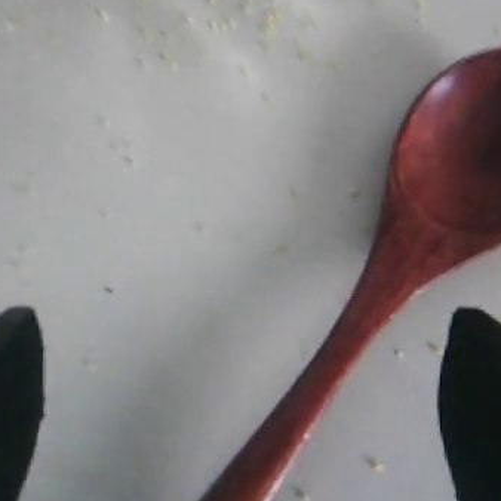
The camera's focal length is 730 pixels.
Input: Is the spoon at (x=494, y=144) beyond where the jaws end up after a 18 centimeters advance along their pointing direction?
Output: No.
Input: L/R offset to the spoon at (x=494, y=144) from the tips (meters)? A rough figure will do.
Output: right: 0.07
